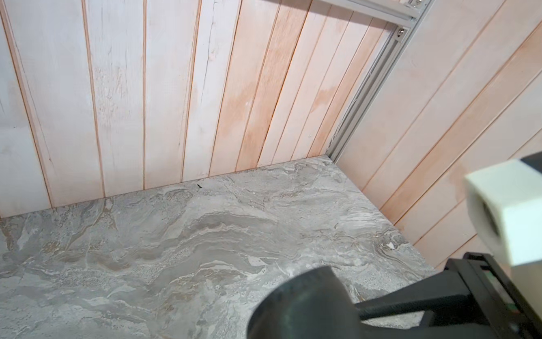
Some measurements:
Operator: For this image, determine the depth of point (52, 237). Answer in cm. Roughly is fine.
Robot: 39
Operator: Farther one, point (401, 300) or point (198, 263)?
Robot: point (198, 263)
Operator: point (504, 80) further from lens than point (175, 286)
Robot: yes
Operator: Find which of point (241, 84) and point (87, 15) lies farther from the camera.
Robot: point (241, 84)
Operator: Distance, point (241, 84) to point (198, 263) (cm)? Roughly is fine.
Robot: 31
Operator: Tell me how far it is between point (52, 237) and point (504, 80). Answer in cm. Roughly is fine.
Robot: 82
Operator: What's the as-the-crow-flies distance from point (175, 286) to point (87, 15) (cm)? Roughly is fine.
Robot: 35
